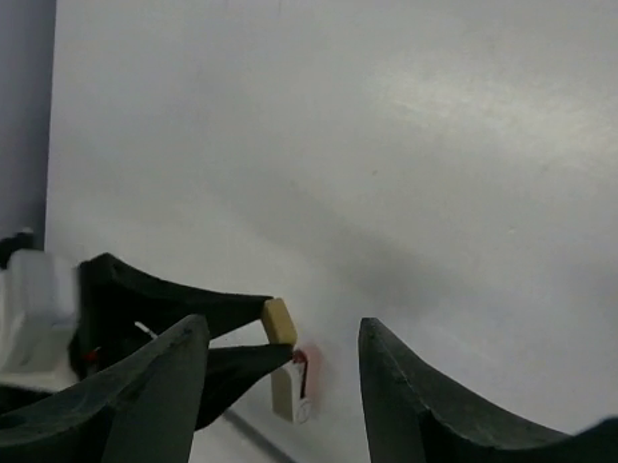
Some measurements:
Query: How far from the camera would you say point x=507, y=295 is?
A. 34 cm
B. 20 cm
Result: A
Query: What's the range from the camera to point x=471, y=336?
A. 58 cm
B. 36 cm
C. 95 cm
Result: B
Query: Tell me the distance from the viewpoint to point x=63, y=407.
A. 8 cm
B. 2 cm
C. 4 cm
Result: A
